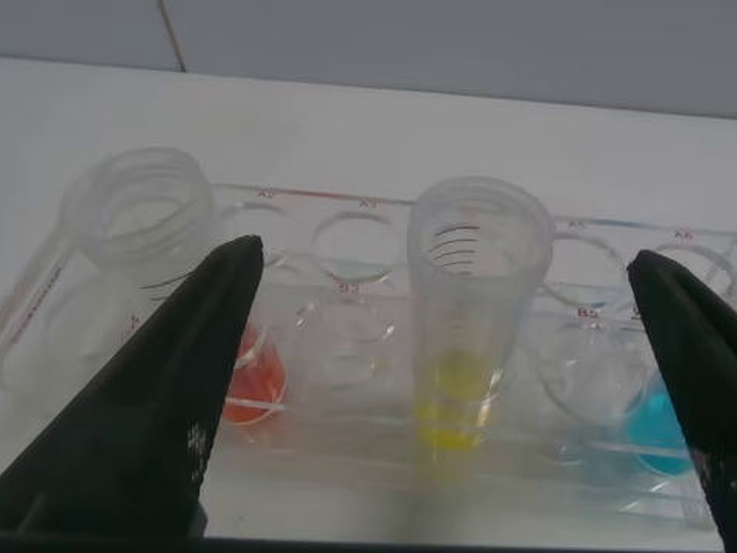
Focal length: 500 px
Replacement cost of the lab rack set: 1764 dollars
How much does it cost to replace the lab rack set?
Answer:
Replacing the lab rack set costs 1764 dollars.
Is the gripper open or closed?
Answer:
It is open.
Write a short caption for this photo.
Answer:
A robot gripper reaches over a clear rack of plastic tubes, some with colourful contents.
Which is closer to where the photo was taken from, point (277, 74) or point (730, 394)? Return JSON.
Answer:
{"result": "point (730, 394)"}
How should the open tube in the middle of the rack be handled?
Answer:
Grip it gently and keep it upright so its contents don't spill.
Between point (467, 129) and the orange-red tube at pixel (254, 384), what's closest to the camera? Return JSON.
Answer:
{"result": "orange-red tube at pixel (254, 384)"}
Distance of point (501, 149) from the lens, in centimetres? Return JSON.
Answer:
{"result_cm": 30.5}
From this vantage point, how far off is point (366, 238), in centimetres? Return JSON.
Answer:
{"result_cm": 26.5}
